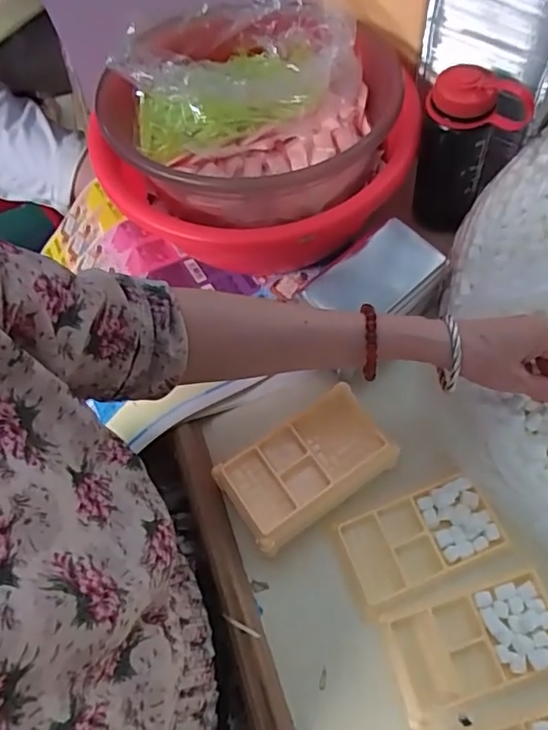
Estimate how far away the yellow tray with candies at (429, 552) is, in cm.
47.5
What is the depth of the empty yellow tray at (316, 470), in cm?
48.2
